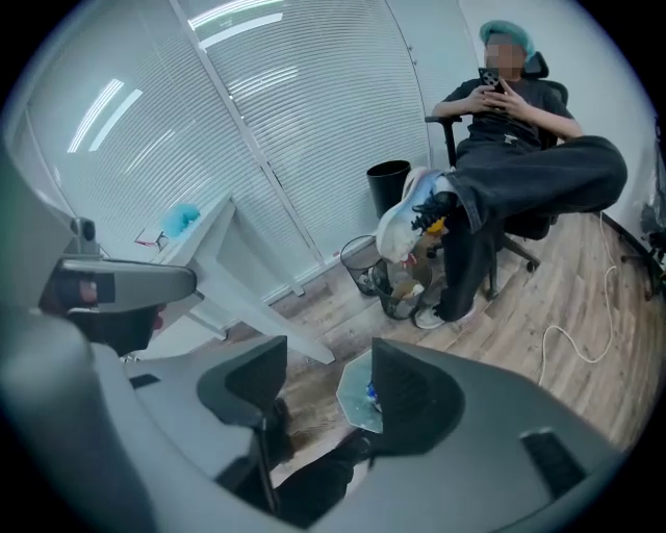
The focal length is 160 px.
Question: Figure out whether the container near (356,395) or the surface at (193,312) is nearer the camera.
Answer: The container near (356,395)

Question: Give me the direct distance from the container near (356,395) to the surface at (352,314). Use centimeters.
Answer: Around 42.8 centimeters

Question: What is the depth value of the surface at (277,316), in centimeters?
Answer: Around 41.7 centimeters

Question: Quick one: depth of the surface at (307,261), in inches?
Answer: Around 41.5 inches

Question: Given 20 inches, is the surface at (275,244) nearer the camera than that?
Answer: No

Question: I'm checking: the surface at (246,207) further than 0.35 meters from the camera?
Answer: Yes

